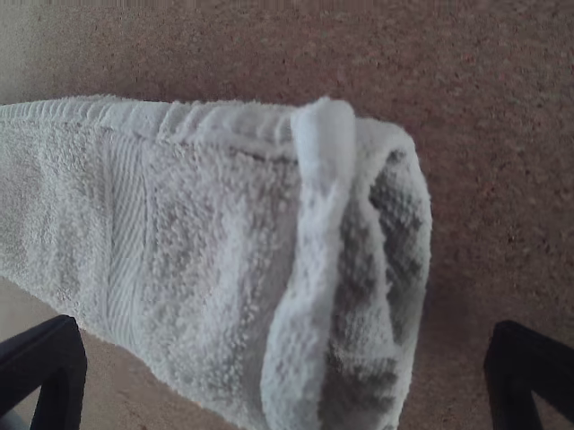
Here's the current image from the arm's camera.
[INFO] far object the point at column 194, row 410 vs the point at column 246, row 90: The point at column 194, row 410.
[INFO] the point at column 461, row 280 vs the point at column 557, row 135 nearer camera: The point at column 557, row 135.
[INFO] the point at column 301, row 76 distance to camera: 12.1cm.
